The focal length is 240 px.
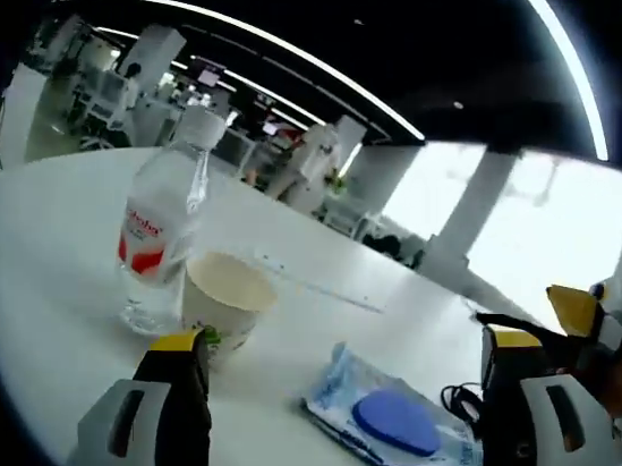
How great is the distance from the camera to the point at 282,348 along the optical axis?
0.24m

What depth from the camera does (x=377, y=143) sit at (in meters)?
6.06

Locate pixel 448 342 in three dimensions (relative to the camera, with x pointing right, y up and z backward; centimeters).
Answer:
(32.9, -27.4, -47.4)

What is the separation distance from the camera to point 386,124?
488.1cm

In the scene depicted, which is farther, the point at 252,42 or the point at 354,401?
the point at 252,42

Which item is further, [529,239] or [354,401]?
[529,239]

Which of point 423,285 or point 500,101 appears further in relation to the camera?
point 500,101

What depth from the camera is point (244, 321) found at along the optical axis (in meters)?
0.16

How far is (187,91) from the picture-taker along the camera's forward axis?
266.7 cm

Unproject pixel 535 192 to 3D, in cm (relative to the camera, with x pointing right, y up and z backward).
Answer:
(252.4, 46.5, -180.4)

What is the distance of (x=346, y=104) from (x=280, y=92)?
156.2 cm

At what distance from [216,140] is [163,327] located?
0.537ft

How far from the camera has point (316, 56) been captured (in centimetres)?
326.8

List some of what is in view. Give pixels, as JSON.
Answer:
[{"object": "white paper cup", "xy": [223, 298]}, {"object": "clear plastic water bottle", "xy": [161, 239]}, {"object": "round white table", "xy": [52, 245]}]

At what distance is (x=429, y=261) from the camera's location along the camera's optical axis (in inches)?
52.79

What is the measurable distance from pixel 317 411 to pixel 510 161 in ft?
11.54

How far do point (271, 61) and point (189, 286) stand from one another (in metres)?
5.61

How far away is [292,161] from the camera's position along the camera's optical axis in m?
2.60
